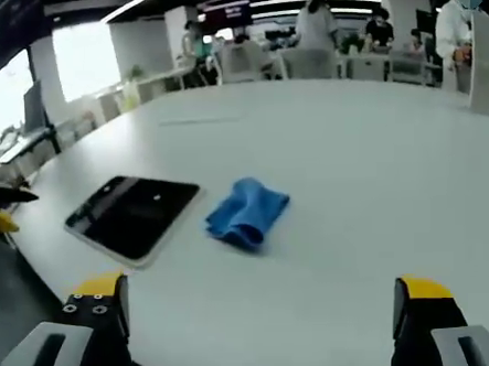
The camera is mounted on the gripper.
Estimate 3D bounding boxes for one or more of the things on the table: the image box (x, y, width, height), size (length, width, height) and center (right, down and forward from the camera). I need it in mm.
blue cloth: [206, 177, 83, 74], [89, 75, 32], [2, 35, 270] mm

